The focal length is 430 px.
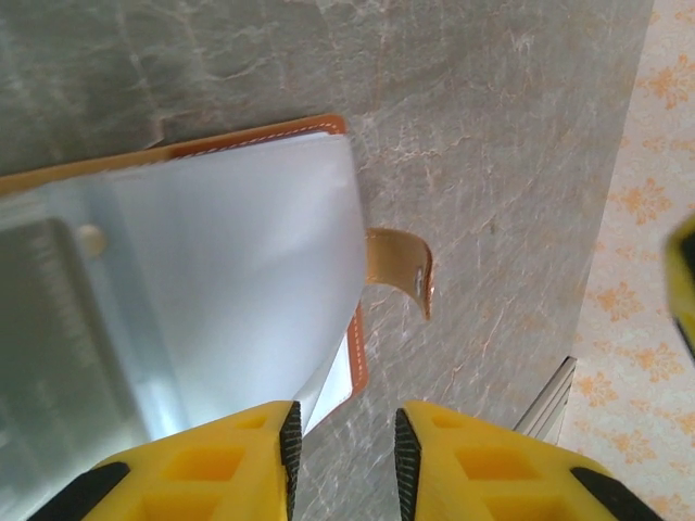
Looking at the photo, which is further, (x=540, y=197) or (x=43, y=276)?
(x=540, y=197)

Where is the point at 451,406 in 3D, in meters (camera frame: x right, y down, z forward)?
(0.071, 0.095, 0.278)

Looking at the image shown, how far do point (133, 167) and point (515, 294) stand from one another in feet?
0.98

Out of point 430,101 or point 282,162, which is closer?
point 282,162

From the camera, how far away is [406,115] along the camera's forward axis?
0.16 meters

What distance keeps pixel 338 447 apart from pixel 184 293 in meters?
0.12

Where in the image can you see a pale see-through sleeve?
(251, 240)

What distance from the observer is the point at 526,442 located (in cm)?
7.0

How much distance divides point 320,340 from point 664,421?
629mm

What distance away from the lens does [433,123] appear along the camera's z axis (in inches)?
7.03

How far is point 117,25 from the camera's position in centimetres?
8.3

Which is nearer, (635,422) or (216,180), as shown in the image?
(216,180)

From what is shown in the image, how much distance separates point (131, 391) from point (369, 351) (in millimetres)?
108

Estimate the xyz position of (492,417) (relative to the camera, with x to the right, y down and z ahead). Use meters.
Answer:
(0.127, 0.132, 0.359)

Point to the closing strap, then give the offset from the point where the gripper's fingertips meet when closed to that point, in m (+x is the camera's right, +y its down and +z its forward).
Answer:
(401, 262), offset (0.019, -0.035, 0.054)

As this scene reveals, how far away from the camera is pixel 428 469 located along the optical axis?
0.214 ft

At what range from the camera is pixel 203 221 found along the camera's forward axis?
98mm

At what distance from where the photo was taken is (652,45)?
1.611 feet

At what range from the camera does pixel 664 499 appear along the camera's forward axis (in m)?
0.58
